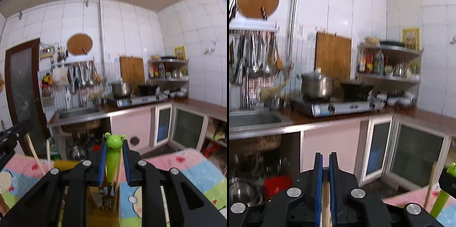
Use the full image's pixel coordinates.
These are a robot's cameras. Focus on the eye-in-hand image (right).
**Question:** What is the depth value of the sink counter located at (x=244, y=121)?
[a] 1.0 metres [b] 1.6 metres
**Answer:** [a]

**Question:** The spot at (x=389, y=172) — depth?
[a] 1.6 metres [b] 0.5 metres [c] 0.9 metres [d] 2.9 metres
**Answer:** [a]

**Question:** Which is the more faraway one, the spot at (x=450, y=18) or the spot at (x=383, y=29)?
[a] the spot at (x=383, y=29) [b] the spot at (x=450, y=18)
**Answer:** [a]

